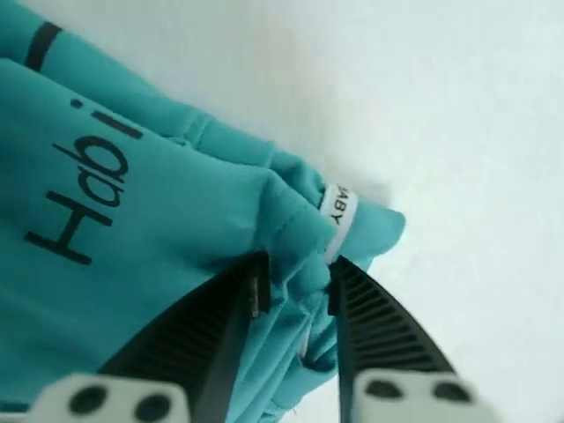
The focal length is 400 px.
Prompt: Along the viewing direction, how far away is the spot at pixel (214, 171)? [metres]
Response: 0.117 m

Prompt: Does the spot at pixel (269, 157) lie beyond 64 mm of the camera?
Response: yes

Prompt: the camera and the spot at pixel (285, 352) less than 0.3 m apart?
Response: yes

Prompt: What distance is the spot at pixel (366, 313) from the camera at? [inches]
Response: 4.0 in

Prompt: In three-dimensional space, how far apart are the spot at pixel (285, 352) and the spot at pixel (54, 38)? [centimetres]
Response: 11.9 cm

